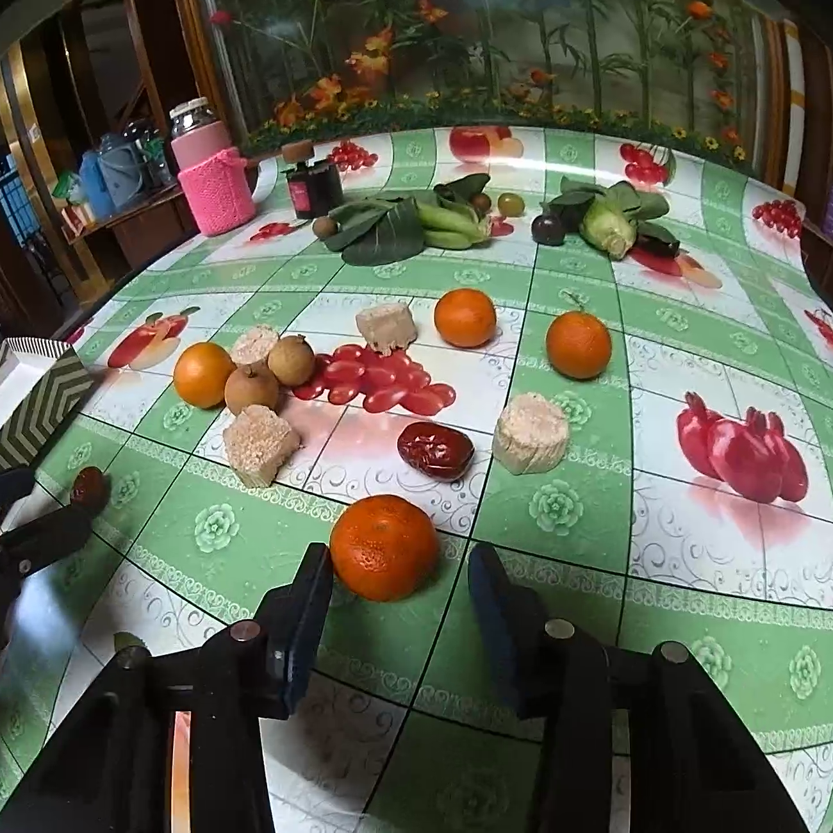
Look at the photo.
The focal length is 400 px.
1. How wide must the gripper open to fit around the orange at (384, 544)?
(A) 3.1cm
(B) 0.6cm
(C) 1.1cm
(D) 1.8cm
(A)
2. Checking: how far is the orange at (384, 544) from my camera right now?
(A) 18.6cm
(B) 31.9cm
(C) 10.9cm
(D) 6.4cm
(C)
